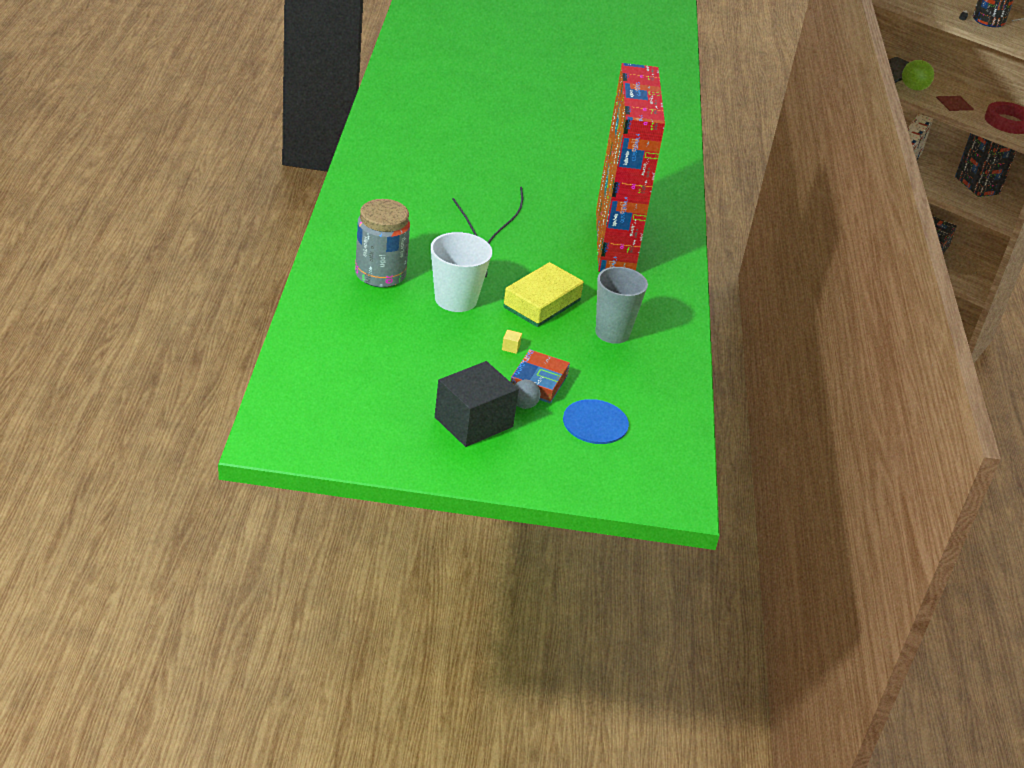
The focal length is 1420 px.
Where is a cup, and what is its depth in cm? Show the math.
Pixel: (459, 269)
Opposite edges: (461, 233), (461, 311)
Apparent size = 311 − 233 = 78 px
Physical size ≈ 11.8 cm
Depth = focal length × physical size / apparent size = 1420 × 11.8 / 78 = 214.8 cm
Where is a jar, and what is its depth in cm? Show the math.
Pixel: (382, 243)
Opposite edges: (380, 286), (385, 199)
Apparent size = √((385 − 380)² + (286 − 199)²) = 87 px
Physical size ≈ 12.9 cm
Depth = focal length × physical size / apparent size = 1420 × 12.9 / 87 = 210.6 cm
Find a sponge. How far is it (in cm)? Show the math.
Pixel: (543, 294)
Opposite edges: (531, 274), (556, 315)
Apparent size = √((556 − 531)² + (315 − 274)²) = 48 px
Physical size ≈ 7.5 cm
Depth = focal length × physical size / apparent size = 1420 × 7.5 / 48 = 221.9 cm
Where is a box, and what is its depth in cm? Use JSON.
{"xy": [629, 166], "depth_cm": 212.3}
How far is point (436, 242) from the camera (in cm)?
209.8
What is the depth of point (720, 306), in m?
3.674
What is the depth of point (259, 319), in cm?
341.0
